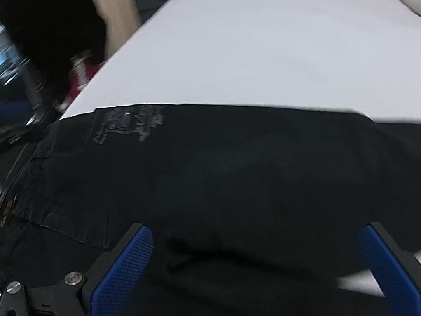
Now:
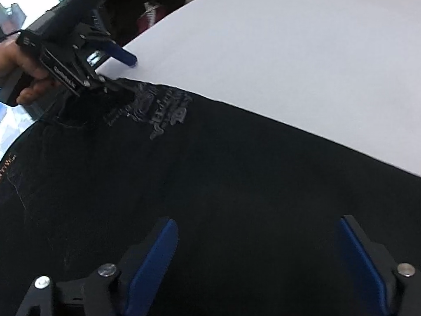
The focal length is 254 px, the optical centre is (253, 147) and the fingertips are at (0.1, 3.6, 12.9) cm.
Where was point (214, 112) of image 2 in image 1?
[182, 110]
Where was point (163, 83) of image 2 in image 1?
[134, 104]
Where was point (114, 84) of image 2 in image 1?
[93, 115]
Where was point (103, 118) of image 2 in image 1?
[93, 140]
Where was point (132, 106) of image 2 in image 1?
[115, 124]
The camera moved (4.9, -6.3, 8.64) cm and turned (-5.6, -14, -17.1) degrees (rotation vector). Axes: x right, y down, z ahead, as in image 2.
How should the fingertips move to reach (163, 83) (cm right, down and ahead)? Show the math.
In image 1: (134, 104)
Lens distortion: too large to triangulate
Depth by eye ≈ 31.0 cm
Right of the camera ≈ -11.7 cm
Down from the camera ≈ -8.4 cm
From the fingertips = (right, down, depth) − fingertips = (-11.7, -8.4, 31.0) − (0.1, 3.6, 12.9) = (-11.8, -12.0, 18.1) cm
Would closing now pinch that exact spot? no
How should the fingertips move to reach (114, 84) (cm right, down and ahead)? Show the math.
In image 1: (93, 115)
Lens distortion: too large to triangulate
Depth by eye ≈ 28.2 cm
Right of the camera ≈ -17.7 cm
Down from the camera ≈ -8.0 cm
From the fingertips = (right, down, depth) − fingertips = (-17.7, -8.0, 28.2) − (0.1, 3.6, 12.9) = (-17.8, -11.6, 15.3) cm
Would closing now pinch that exact spot? no
